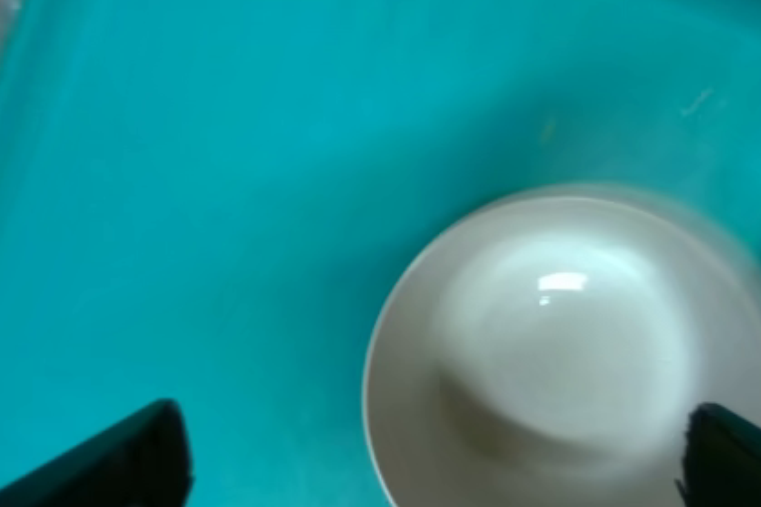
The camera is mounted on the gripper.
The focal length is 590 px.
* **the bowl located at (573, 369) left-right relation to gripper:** right
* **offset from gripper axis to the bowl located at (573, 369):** 4.9 centimetres right; 6.6 centimetres down
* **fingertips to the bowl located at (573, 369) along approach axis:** 9.8 centimetres
